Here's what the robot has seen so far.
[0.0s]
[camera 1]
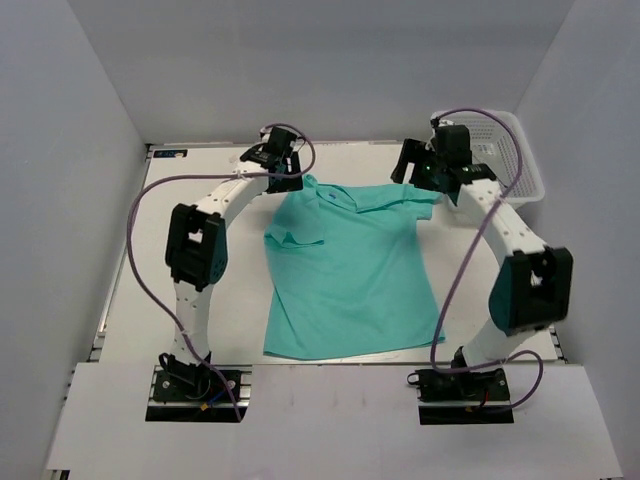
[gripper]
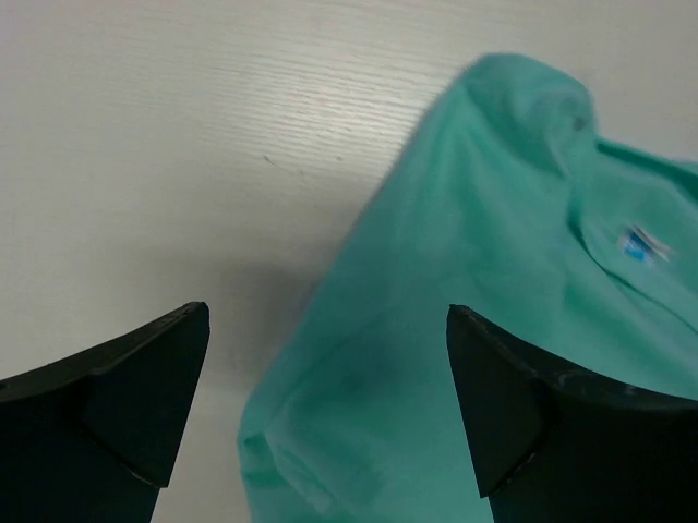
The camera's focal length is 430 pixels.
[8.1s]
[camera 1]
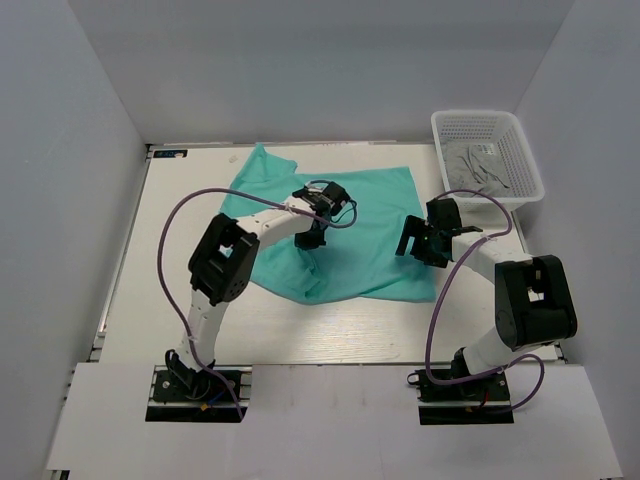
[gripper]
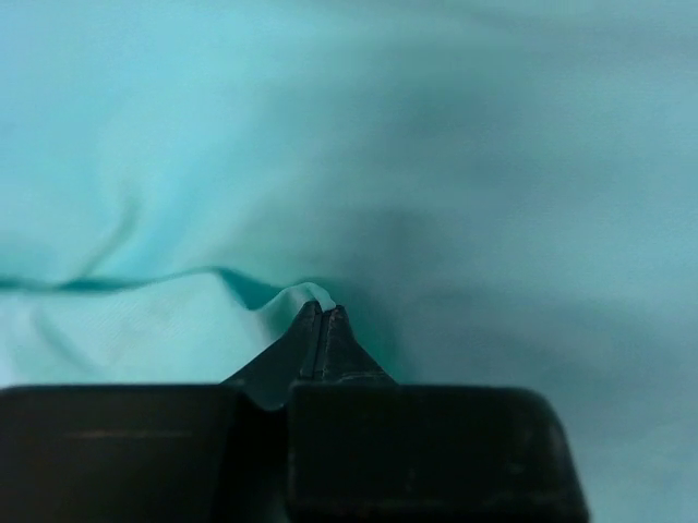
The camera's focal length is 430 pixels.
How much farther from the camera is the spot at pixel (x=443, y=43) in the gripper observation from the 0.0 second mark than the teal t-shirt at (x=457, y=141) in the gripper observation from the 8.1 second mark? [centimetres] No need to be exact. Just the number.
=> 8
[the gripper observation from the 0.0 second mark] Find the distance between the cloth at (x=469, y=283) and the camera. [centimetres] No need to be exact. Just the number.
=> 22
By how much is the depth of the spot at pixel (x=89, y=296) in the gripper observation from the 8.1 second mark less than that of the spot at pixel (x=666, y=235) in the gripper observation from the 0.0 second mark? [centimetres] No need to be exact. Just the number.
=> 4
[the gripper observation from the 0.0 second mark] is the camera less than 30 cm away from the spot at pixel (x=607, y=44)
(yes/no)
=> yes
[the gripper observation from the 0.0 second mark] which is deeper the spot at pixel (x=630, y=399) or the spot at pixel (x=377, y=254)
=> spot at pixel (x=377, y=254)
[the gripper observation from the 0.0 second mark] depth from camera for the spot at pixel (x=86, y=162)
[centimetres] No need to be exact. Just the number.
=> 22
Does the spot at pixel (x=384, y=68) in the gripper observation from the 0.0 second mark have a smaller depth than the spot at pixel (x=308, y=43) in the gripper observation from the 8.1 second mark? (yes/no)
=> no
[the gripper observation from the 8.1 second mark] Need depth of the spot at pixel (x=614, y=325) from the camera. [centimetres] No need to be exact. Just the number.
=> 14
